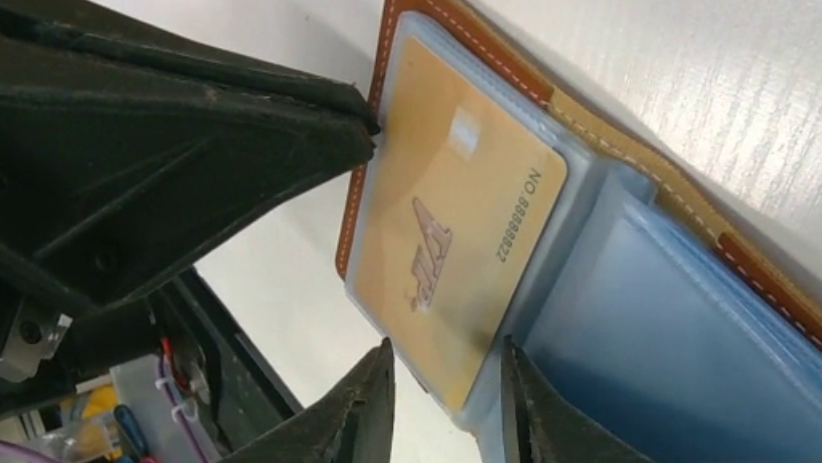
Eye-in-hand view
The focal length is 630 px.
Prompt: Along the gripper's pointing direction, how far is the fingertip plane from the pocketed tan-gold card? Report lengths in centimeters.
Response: 2.8

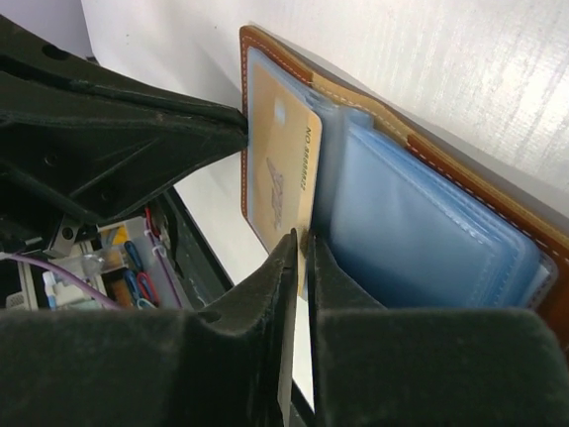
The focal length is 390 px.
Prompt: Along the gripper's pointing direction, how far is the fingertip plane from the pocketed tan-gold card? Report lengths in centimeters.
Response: 2.4

